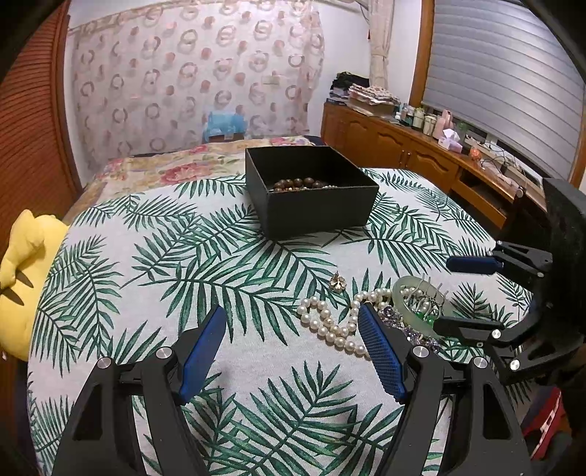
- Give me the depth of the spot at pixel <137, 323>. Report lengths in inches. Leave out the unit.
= 5.8
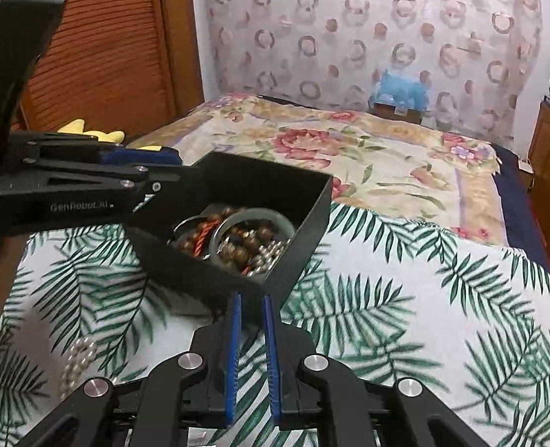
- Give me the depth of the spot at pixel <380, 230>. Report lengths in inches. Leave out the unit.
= 11.1
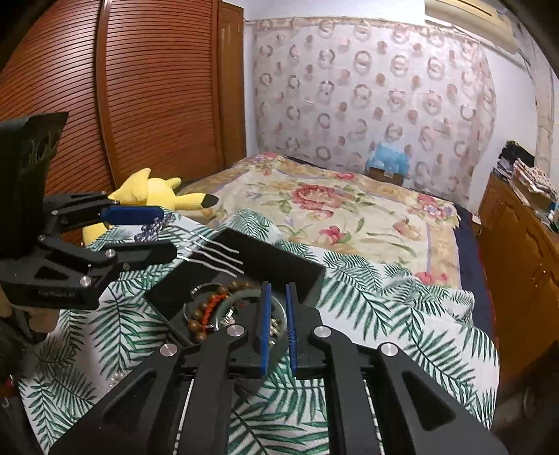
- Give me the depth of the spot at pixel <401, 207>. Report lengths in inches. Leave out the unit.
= 37.9
